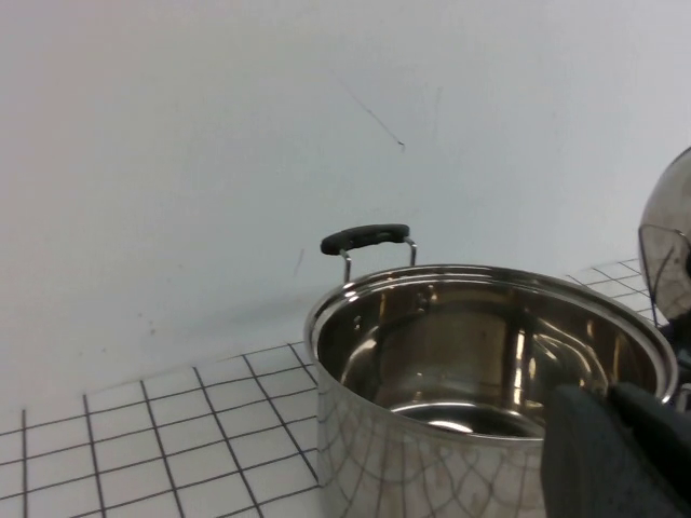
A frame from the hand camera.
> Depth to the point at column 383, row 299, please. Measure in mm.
Approximately 507 mm
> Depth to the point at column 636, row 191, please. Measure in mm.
Approximately 830 mm
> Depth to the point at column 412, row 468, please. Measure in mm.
Approximately 351 mm
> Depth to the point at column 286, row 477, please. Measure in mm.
Approximately 494 mm
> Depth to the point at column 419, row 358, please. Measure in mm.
Approximately 536 mm
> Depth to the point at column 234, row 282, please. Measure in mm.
Approximately 619 mm
